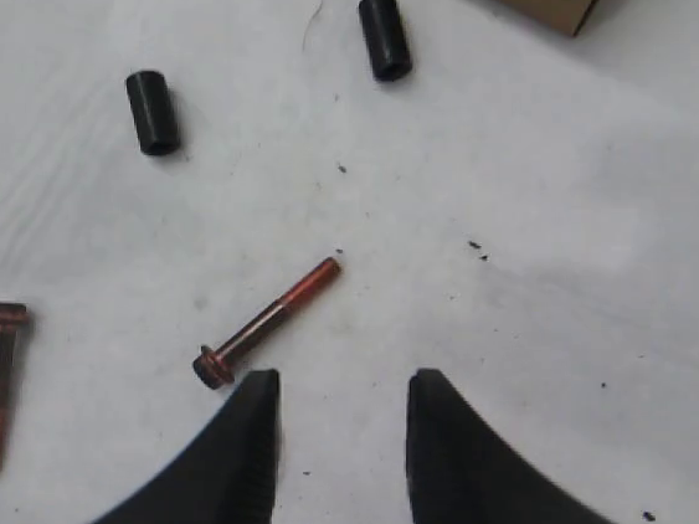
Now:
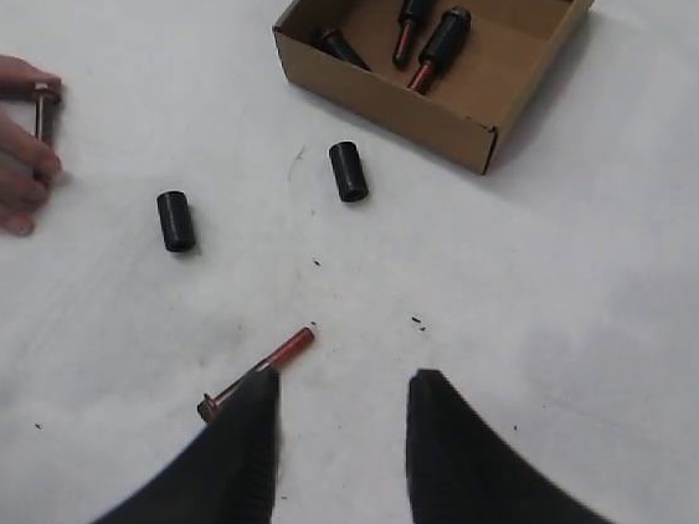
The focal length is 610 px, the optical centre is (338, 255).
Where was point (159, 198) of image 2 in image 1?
[129, 80]
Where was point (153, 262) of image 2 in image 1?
[126, 169]
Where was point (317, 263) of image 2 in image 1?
[342, 170]
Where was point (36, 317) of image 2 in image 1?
out of view
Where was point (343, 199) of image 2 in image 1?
[377, 77]
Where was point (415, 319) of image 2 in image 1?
[473, 244]
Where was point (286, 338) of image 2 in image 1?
[304, 272]
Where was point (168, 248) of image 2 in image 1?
[144, 152]
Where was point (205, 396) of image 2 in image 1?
[203, 349]
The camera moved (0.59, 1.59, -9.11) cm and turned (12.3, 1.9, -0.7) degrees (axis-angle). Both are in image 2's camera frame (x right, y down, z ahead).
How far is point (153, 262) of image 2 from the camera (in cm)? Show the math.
In image 1: (126, 169)
Lens distortion: small
Without the rotation = (126, 169) rotated by (-12.3, -1.9, 0.7) degrees = (105, 298)
Disparity in x = 105 − 153 = -48 px
Pixels from centre = 105 − 338 = -233 px
Depth = (focal length × move right − pixels from centre × move ahead) ÷ disparity = (610 × 0.59 − (-233) × (-9.11)) ÷ (-48) = (359.9 − 2122.63) ÷ (-48) = -1762.73 ÷ (-48) = 36.7 cm
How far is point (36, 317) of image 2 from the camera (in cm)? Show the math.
In image 1: out of view, so can't triangulate
Estimated depth ≈ 36.5 cm
